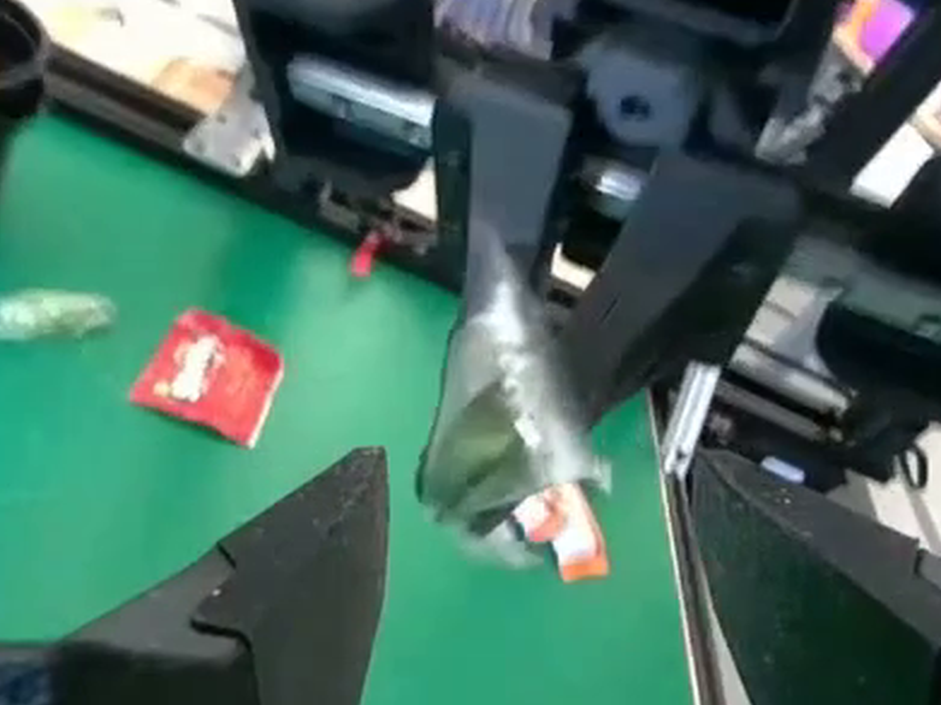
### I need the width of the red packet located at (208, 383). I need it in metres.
approximately 0.074m

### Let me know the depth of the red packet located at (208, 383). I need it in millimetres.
approximately 465mm

